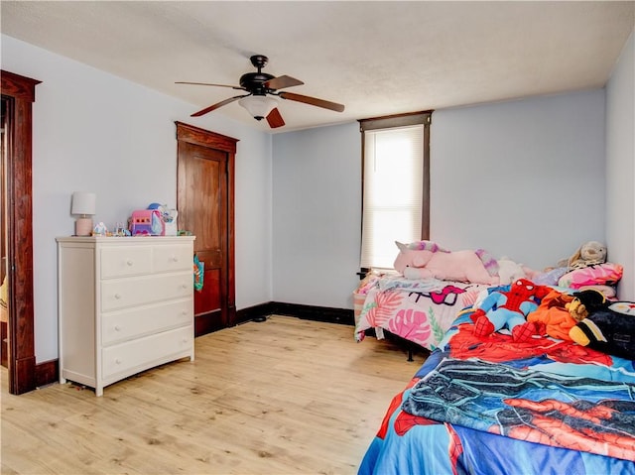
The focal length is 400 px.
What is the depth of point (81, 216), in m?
3.113
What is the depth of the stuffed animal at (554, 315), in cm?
218.6
